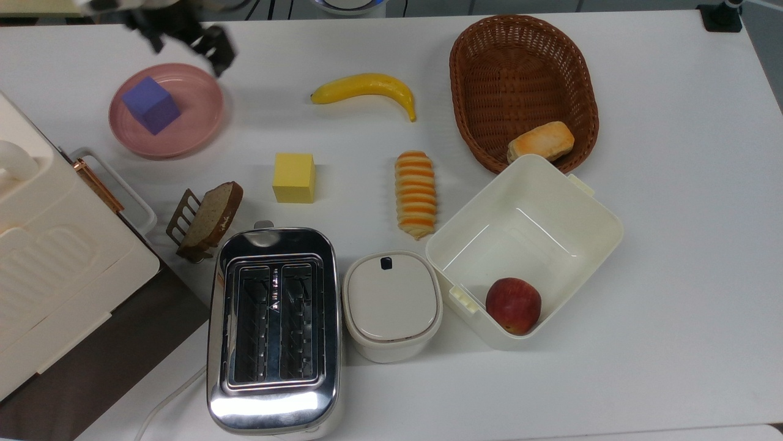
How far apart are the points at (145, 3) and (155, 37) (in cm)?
17.0
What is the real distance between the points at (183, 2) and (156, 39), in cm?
15.2
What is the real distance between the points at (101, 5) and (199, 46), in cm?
14.3
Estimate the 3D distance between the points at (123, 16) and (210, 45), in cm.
12.8
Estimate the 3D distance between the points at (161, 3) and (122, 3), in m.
0.040
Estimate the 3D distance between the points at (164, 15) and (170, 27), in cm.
2.2
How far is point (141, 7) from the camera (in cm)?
61.3
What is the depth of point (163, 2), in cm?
59.7
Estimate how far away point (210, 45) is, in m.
0.686
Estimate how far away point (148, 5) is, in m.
0.596
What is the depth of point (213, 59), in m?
0.724
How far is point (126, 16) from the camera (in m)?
0.701
